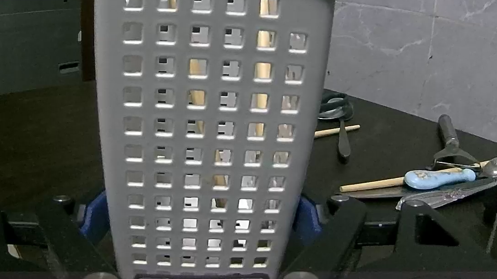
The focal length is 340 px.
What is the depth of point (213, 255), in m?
0.107
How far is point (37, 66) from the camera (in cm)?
97.8
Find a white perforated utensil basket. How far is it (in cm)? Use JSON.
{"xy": [214, 21], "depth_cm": 8.2}
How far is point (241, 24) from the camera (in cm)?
8.2
